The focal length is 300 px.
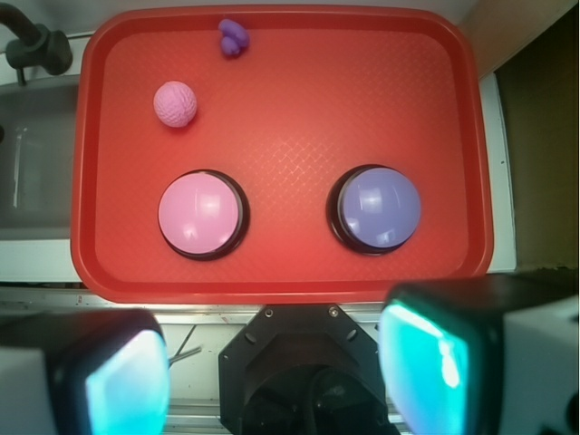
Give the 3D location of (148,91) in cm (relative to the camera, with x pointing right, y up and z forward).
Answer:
(-13.7, 14.0, 31.3)

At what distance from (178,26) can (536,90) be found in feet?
1.254

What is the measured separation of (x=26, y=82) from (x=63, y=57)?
0.209ft

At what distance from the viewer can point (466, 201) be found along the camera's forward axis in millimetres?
306

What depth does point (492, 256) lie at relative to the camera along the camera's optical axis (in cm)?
29.3

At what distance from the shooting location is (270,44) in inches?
12.40

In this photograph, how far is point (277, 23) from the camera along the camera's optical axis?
1.024ft

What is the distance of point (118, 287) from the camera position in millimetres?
293

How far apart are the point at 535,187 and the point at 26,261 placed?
0.554 metres

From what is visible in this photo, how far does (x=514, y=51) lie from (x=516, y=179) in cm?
13.5

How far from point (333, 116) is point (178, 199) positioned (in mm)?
178

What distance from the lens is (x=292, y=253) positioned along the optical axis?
301 millimetres

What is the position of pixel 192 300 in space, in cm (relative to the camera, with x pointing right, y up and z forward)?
(-8.1, -7.7, 29.0)

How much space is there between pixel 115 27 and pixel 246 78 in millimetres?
159

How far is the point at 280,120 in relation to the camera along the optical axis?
310mm

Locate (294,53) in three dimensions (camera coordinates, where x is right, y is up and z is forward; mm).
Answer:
(20, 180, 314)

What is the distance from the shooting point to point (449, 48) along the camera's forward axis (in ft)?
1.031

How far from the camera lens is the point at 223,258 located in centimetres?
30.1
